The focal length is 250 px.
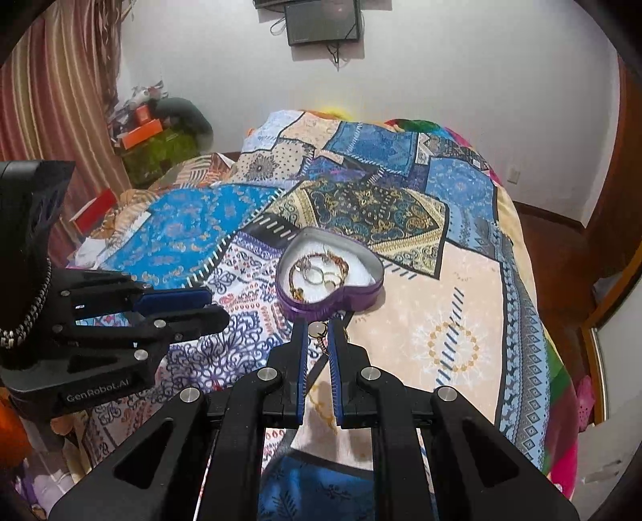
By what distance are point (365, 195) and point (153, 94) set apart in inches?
70.37

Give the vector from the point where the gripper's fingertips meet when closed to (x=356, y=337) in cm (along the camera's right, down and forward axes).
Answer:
(3.8, 2.7, 8.1)

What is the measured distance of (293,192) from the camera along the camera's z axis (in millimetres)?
362

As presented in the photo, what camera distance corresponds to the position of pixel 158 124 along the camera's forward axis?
3.716 feet

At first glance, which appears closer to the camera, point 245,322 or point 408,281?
point 245,322

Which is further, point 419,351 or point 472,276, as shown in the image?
point 472,276

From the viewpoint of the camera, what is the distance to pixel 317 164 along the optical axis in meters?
0.592

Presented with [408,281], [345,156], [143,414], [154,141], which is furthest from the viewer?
[154,141]

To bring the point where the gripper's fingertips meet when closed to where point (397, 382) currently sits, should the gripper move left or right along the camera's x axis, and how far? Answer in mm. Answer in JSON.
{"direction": "right", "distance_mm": 27}

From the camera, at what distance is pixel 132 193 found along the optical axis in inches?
34.12

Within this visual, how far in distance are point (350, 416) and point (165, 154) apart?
5.730ft

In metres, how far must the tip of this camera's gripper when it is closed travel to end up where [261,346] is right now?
0.086

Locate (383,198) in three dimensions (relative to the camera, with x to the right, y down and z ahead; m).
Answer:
(0.100, -0.094, 0.333)

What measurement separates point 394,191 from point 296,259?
0.200 meters

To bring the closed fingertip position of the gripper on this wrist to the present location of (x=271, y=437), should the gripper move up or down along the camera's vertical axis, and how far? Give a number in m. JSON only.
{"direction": "down", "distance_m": 0.082}

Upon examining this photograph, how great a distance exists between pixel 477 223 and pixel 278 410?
395 mm

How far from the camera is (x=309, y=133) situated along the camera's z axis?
0.670 m

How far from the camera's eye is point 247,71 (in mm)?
1162

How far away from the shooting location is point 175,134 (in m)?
1.317

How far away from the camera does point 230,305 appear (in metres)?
0.236

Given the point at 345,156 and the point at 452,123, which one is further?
the point at 452,123

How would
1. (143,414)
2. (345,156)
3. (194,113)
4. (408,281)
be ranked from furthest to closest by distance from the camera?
(194,113) → (345,156) → (408,281) → (143,414)

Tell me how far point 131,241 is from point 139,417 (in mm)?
316

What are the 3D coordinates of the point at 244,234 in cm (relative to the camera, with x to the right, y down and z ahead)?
(-8.2, -3.7, 29.0)

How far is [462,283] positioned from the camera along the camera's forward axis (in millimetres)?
248

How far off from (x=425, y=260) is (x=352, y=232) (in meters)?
0.099

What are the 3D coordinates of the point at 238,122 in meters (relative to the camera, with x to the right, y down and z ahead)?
(-0.503, -0.975, 1.442)
